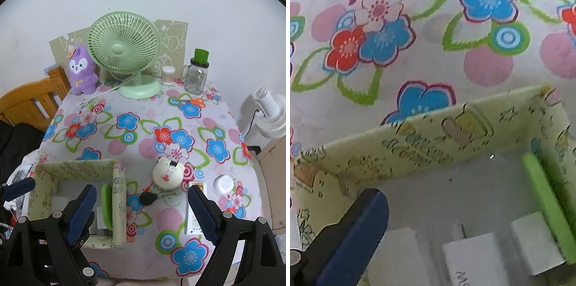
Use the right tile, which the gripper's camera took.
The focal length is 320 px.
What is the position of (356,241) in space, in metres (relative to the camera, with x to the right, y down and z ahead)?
(-0.027, 0.033, 0.101)

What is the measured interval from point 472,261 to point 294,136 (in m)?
0.243

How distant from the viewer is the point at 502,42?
0.340 metres

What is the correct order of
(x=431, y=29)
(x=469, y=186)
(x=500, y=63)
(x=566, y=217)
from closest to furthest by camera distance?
1. (x=566, y=217)
2. (x=469, y=186)
3. (x=500, y=63)
4. (x=431, y=29)

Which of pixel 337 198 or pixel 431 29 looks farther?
pixel 431 29

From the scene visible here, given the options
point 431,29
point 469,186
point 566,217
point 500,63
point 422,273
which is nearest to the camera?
point 566,217

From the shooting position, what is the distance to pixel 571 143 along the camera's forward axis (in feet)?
0.616

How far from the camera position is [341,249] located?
0.303ft

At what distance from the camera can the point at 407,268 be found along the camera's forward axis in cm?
24.1

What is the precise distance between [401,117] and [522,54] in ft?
0.485

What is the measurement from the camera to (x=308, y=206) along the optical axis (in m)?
0.216

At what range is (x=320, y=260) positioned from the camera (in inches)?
3.34

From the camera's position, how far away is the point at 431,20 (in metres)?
0.372

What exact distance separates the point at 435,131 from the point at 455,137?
0.019 m

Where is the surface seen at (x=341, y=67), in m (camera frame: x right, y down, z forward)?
(-0.114, -0.087, 0.373)

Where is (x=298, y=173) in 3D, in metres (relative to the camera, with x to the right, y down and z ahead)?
(-0.099, 0.024, 0.218)

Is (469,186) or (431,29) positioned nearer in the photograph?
(469,186)

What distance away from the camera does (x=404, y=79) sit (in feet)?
1.138

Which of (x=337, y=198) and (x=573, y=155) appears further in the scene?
(x=337, y=198)

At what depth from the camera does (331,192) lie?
0.249 meters

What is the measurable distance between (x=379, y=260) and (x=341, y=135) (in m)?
0.145

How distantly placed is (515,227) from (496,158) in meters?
0.076

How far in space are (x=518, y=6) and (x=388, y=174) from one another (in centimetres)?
25.5
